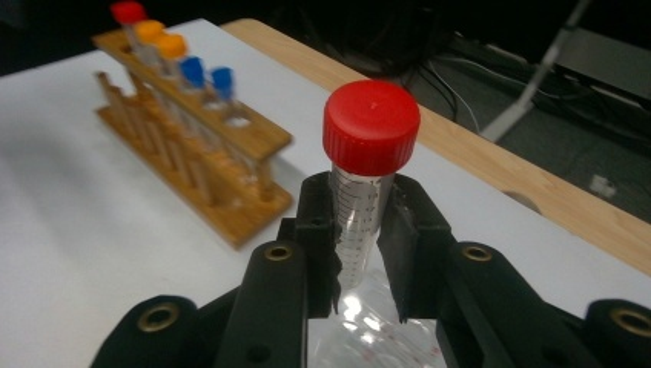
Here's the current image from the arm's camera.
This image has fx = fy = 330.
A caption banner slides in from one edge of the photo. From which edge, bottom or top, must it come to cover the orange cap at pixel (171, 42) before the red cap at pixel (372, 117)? Top.
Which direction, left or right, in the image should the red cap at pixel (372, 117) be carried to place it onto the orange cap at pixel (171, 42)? Left.
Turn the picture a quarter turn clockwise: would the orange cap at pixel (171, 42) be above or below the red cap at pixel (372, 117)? Above.
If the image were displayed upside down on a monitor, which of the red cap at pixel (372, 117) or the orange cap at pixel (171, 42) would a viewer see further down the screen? The orange cap.
